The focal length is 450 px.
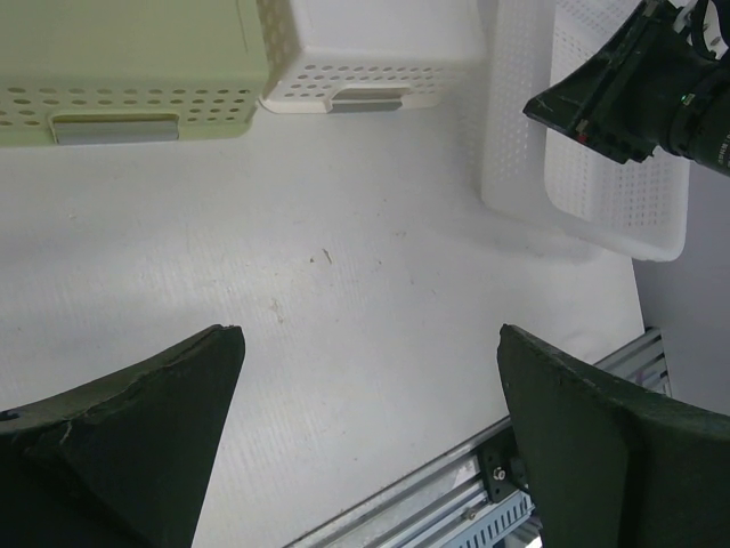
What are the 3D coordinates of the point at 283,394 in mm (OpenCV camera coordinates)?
(-71, 100, 387)

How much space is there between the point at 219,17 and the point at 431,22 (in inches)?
7.10

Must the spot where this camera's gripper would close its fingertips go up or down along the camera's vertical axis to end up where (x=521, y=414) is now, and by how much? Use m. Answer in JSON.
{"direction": "down", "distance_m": 0.020}

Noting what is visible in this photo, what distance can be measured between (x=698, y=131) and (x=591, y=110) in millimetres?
77

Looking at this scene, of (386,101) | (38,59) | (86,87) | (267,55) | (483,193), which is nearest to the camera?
(38,59)

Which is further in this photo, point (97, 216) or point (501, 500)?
point (501, 500)

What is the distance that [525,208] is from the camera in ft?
1.426

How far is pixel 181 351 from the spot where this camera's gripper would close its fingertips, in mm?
59

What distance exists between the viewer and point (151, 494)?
9.2cm

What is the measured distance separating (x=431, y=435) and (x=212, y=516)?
222 mm

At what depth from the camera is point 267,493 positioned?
1.235ft

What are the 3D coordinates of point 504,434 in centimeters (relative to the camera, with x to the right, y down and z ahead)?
(16.0, 17.9, 51.1)

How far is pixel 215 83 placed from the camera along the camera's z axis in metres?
0.292

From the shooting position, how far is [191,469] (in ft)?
0.366

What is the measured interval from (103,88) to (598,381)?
0.303m

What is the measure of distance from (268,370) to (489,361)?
0.258 meters

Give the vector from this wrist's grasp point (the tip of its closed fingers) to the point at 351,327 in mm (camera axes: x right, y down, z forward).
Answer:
(-13, 28, 273)

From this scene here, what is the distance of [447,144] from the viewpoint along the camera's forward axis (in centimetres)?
48.9

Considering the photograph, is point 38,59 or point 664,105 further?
point 664,105

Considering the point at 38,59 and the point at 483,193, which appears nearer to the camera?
the point at 38,59

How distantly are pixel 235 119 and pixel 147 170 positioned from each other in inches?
3.09

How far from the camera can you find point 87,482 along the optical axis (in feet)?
0.235

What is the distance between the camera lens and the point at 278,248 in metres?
0.390

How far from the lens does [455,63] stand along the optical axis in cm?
39.7

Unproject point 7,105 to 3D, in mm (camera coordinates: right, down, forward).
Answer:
(-213, -103, 263)

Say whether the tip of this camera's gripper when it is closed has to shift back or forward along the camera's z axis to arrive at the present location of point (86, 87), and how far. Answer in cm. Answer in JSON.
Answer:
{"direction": "forward", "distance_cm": 11.2}

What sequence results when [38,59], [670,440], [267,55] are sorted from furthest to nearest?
1. [267,55]
2. [38,59]
3. [670,440]
